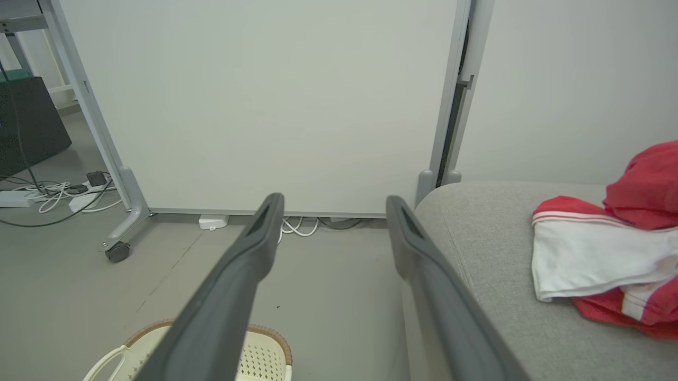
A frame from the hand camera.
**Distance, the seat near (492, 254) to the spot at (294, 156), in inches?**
22.7 inches

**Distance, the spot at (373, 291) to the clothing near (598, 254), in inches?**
20.6 inches

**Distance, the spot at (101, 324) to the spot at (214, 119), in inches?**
23.2 inches

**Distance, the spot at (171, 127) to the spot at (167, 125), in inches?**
0.5 inches

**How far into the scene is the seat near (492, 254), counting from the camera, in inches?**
12.3 inches

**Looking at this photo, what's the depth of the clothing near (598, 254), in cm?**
22.8 centimeters

